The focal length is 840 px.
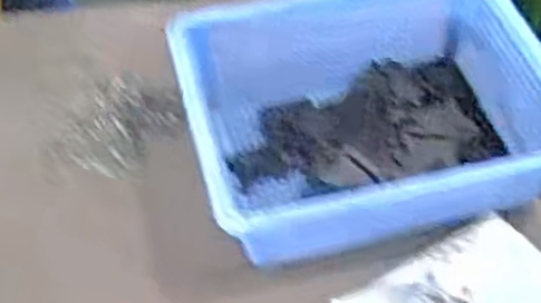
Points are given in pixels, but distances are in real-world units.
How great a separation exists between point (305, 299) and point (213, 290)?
0.244 ft

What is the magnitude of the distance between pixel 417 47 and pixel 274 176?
0.627 feet

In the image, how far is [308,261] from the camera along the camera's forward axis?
0.693m

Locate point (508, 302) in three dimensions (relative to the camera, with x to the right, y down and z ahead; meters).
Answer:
(0.181, 0.115, 0.657)

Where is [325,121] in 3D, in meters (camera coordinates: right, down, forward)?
(0.050, -0.027, 0.771)

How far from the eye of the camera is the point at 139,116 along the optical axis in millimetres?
811

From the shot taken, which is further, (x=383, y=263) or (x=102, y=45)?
(x=102, y=45)

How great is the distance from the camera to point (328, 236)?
0.662 meters

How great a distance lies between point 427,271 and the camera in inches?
26.46

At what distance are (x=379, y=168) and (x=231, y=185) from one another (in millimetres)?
141

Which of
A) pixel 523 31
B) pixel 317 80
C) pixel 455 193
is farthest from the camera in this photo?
pixel 317 80

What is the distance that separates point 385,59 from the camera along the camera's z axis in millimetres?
822

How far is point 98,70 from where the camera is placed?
850 millimetres

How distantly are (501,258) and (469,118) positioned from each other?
161mm

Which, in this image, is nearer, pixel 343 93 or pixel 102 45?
pixel 343 93

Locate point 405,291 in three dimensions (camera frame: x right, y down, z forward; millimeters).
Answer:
(104, 108, 661)

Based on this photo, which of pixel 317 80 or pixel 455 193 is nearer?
pixel 455 193

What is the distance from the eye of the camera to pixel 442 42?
31.90 inches

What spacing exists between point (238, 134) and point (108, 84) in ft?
0.499

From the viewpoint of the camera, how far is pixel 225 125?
0.783 m

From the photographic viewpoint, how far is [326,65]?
32.07 inches

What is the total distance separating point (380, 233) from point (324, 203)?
87 mm

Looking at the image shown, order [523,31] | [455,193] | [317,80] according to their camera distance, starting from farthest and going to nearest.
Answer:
1. [317,80]
2. [523,31]
3. [455,193]
